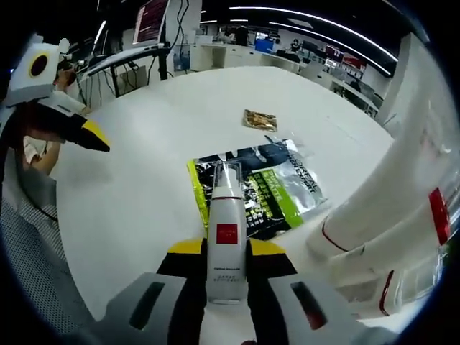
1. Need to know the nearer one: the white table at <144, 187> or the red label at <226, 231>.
the red label
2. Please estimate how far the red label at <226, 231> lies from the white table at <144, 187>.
112 mm
